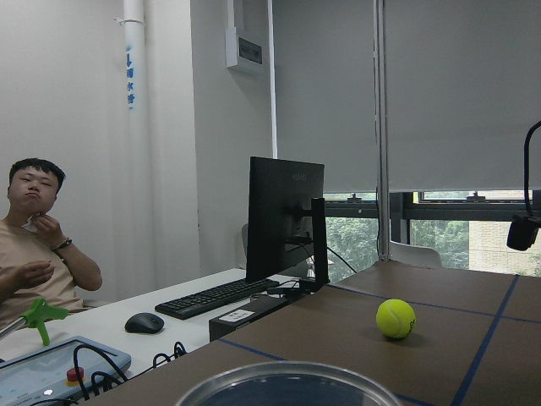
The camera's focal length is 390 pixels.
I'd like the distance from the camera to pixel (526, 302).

I'd say 2.8 feet.

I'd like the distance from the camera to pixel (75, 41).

I'd say 7.8 feet.

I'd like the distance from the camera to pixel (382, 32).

I'd say 4.1 feet.

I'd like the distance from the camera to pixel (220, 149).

I'd say 8.2 feet.

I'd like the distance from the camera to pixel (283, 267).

I'd say 3.7 feet.

